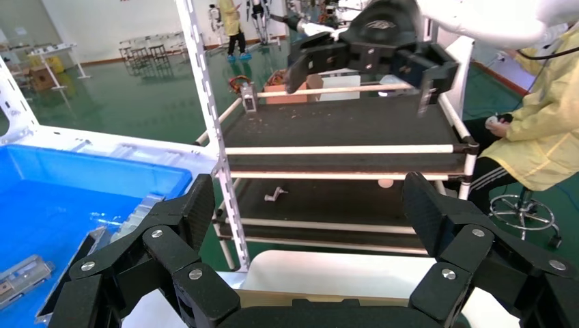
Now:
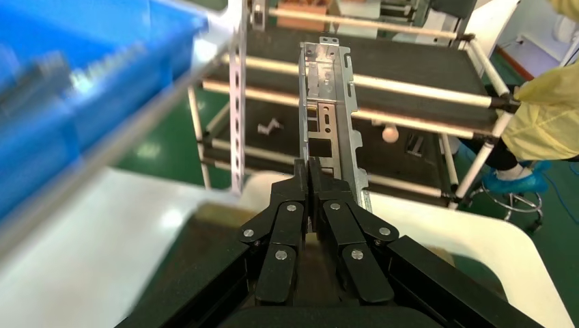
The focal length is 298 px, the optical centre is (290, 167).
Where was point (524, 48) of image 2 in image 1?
[506, 65]
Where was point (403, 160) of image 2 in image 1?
[400, 203]
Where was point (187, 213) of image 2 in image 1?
hidden
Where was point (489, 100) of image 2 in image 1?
[451, 147]
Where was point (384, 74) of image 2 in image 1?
[360, 136]
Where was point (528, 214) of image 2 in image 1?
[544, 231]
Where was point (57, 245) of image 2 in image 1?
out of view
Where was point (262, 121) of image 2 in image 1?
[268, 191]
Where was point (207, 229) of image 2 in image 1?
hidden
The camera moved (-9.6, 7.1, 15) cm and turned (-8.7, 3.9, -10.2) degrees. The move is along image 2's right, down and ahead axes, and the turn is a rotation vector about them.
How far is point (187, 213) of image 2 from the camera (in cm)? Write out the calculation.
Same point in image 1: hidden, so can't triangulate
Depth ≈ 62.9 cm
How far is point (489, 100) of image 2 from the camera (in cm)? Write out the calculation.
Same point in image 1: (451, 147)
Lens distortion: small
Without the rotation = (451, 147) rotated by (8.7, -3.9, 10.2) degrees = (433, 129)
Disparity in x = 433 − 489 = -56 px
Pixels from centre = 433 − 290 = 143 px
Depth = (focal length × move right − pixels from centre × move ahead) / disparity = (298 × (-9.6) − 143 × 15) / (-56) = (-2860.8 − 2145) / (-56) = -5005.8 / (-56) = 89.4 cm
